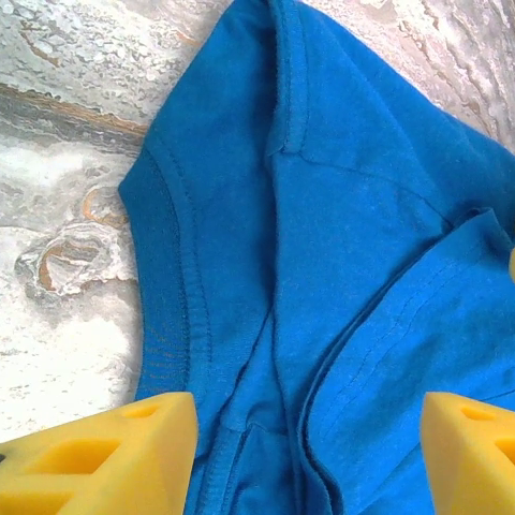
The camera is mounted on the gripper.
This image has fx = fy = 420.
How big is the sideways gap from the hand to the shirt @ (x=329, y=215), and which way? Give it in cm. Right 0.9 cm
Distance from the jaw tips to the shirt @ (x=329, y=215) along the approach axis? Give it in cm. 9.5 cm
In the picture from the camera on the wrist, what's the up/down difference between the shirt @ (x=329, y=215) and the gripper's direction line? Give it in cm. Up 1.3 cm
